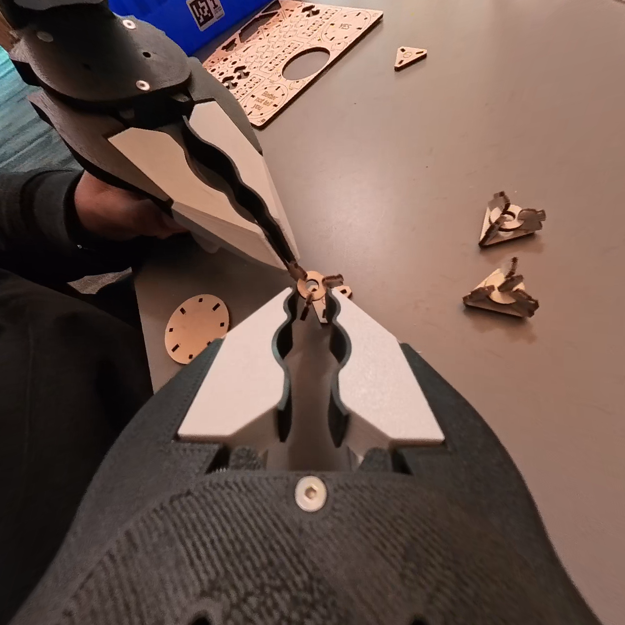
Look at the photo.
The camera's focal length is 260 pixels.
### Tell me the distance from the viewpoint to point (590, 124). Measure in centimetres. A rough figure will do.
Around 17 cm.

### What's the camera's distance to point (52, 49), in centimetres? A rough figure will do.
Around 12 cm.

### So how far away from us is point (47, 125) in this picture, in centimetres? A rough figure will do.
Roughly 229 cm.

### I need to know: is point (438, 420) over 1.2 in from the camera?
Yes.

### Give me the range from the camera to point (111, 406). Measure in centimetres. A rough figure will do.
Close to 18 cm.

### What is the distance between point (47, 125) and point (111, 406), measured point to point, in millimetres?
Straight line: 3482 mm.

